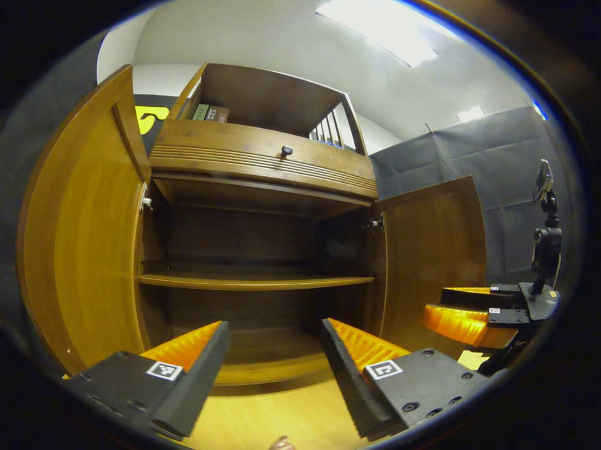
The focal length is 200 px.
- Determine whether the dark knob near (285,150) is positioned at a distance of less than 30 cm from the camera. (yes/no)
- No.
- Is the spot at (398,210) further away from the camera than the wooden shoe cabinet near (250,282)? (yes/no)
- Yes.
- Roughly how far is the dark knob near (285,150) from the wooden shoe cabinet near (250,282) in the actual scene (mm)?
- 321 mm.
